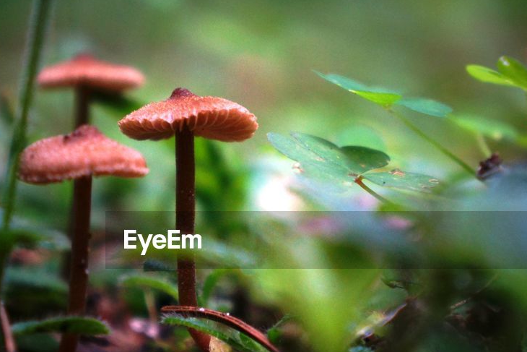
* **est. distance the mushroom cluster seen at [82, 168] to the twig seen at [5, 327]:** 3.2 centimeters
* **est. distance the mushroom seen at [184, 129] to the spot at [511, 248]:** 7.8 centimeters
* **est. distance the spot at [487, 322] to the spot at [289, 256]:** 4.9 centimeters
* **d_depth(the mushroom seen at [184, 129], the twig seen at [5, 327]):** 3.0 centimeters
